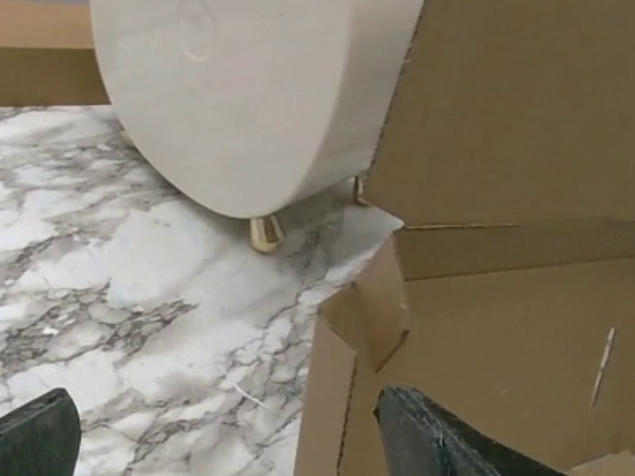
sideways offset of the white cylinder at (251, 42) from fingertips ... 0.5 cm right
the white cylinder at (251, 42) distance to camera ... 35.9 cm
